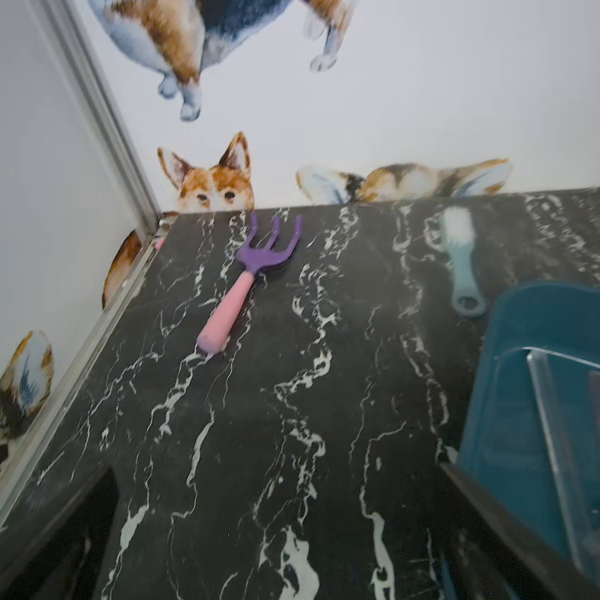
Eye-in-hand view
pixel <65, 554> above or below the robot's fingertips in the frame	below
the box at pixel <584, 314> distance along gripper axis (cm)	15.3
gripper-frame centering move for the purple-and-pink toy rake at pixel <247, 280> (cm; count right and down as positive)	-3.1, +7.7
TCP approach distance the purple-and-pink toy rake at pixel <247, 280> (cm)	29.4
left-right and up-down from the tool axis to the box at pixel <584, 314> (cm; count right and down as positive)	+23.1, +3.8
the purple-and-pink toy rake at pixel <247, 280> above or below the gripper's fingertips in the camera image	above
